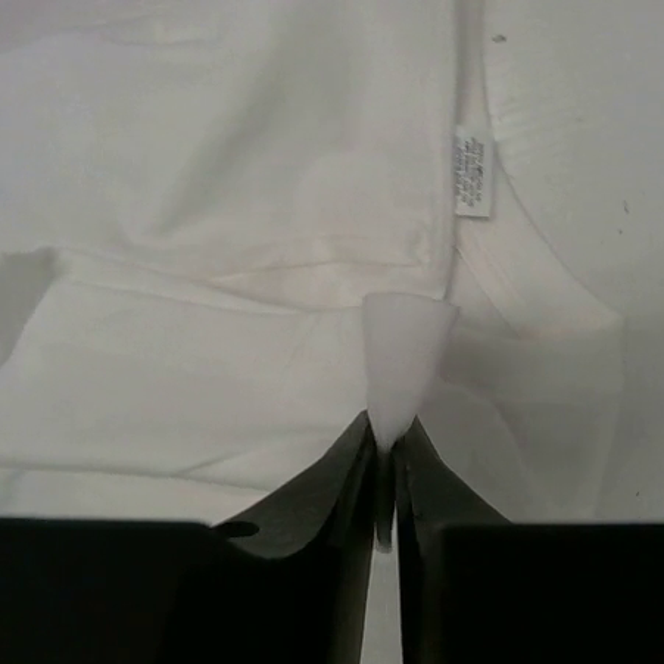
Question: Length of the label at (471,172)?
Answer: about 3 cm

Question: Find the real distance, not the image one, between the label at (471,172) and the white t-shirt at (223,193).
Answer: about 9 cm

